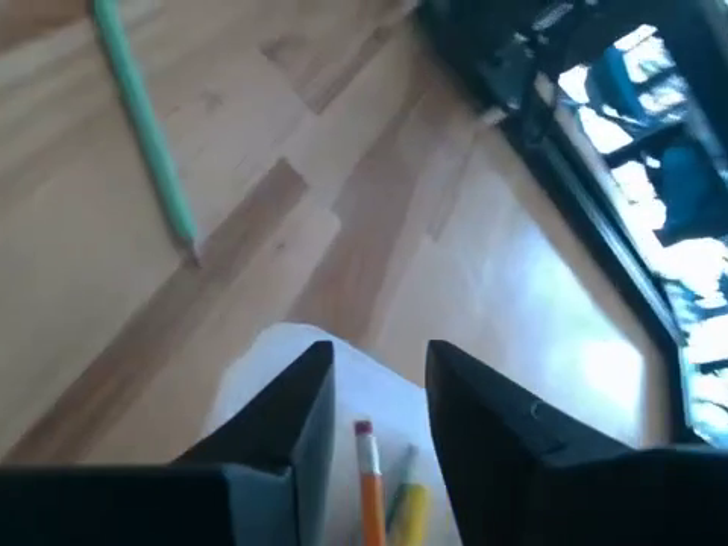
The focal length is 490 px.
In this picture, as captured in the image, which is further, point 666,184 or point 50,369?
point 666,184

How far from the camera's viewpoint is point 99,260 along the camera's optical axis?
0.153 meters

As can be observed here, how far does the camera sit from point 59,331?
0.138 meters

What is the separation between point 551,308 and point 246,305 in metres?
0.260

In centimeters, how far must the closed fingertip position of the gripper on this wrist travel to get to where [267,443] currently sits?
5.1

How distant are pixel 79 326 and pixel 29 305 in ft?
0.048

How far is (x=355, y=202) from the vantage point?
25.3 cm

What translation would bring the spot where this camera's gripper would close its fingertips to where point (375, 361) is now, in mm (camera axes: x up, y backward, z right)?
(-22, -116, 1)

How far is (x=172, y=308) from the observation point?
165 mm

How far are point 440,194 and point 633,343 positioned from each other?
0.906ft

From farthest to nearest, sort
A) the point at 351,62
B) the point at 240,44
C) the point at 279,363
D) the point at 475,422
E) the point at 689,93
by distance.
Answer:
the point at 689,93 > the point at 351,62 > the point at 240,44 > the point at 279,363 > the point at 475,422

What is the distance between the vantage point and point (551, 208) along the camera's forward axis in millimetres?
433

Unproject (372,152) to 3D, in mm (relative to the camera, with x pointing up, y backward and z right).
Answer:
(68, -278, 4)

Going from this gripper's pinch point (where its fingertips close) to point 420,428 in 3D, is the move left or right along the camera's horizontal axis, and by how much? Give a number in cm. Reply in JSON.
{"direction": "right", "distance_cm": 2.3}

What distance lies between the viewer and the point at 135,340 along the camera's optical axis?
0.153m

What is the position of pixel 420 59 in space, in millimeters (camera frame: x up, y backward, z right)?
(153, -356, 40)

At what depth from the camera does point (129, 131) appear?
0.175m

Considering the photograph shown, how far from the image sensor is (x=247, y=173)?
0.208m

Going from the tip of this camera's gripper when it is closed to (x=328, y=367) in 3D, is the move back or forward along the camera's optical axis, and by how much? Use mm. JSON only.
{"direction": "back", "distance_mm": 21}

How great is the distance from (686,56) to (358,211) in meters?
0.609

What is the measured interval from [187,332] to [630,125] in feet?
10.249

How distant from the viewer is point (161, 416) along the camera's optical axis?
0.151 meters

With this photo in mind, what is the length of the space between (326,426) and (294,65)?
217mm

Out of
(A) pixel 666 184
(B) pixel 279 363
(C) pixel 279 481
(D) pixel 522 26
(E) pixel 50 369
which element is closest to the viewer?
(C) pixel 279 481

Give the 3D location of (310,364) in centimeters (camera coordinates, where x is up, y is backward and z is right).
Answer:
(-1.7, -9.0, -1.0)

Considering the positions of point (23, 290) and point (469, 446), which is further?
point (23, 290)

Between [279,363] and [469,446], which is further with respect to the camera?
[279,363]
